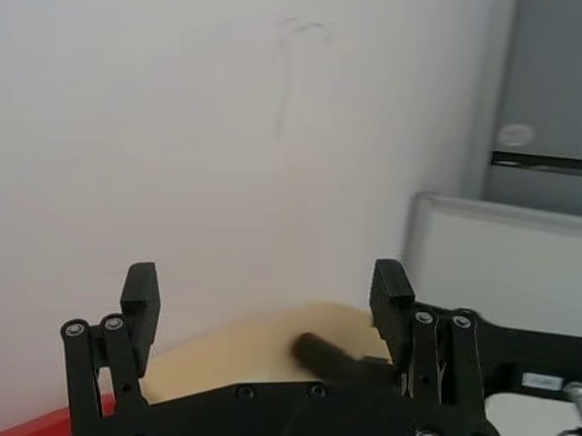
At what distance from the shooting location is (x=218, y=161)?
22.91 inches

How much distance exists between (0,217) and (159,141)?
0.176m

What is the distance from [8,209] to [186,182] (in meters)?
0.198

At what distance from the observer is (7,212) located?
38.9cm

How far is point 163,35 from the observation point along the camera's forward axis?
48.6 cm

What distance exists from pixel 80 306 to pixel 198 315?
0.163 metres

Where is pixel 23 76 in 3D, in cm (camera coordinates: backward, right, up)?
(-38.1, -20.7, 10.9)

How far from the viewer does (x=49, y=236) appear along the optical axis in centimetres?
42.7

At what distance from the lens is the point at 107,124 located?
0.456 metres

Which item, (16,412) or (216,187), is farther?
(216,187)

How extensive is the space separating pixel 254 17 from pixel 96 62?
0.217 metres

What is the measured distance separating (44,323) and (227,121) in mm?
289

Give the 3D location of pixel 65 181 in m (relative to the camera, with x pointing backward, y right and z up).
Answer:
(-0.431, -0.197, 0.032)

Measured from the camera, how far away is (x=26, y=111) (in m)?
0.388

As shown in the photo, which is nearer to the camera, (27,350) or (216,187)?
(27,350)

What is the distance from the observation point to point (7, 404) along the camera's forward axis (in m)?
0.412

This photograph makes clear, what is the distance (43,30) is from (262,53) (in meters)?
0.271

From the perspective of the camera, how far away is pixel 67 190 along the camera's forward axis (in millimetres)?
436

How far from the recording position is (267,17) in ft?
1.948

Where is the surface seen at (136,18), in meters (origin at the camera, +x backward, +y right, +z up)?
(-0.457, -0.141, 0.182)

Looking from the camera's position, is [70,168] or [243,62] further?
[243,62]
